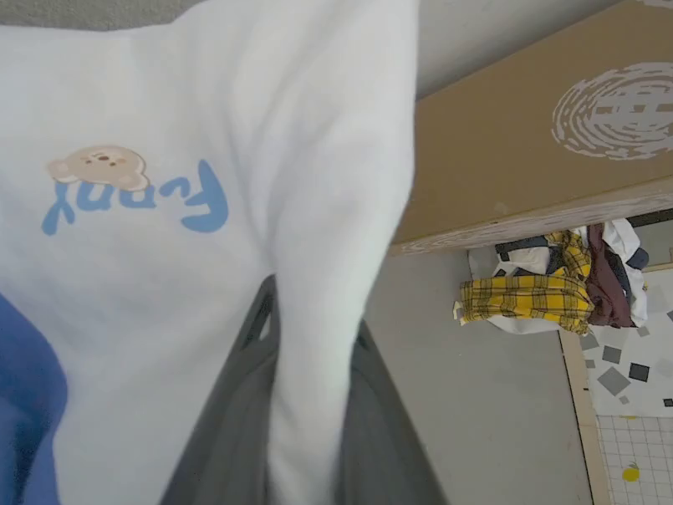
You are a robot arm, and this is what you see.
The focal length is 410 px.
What is the depth value of the garment @ (108, 268)? I need it in inches. Leave out the unit.
5.6
From the viewpoint of this shot, is the brown board @ (609, 150) under 50 inches away?
yes
At what distance from the camera does pixel (644, 86) appear? I need it in inches. Leave out the unit.
20.8
the depth at pixel (11, 219)? I need it in inches. Leave out the unit.
5.9
Straight-line distance, the garment @ (108, 268) to pixel (565, 44)? I need it in inches. Leave out the unit.
25.5
Calculate the distance from pixel (644, 86) to the brown board @ (609, 150). I need it in inches. Leave out the unit.
3.2
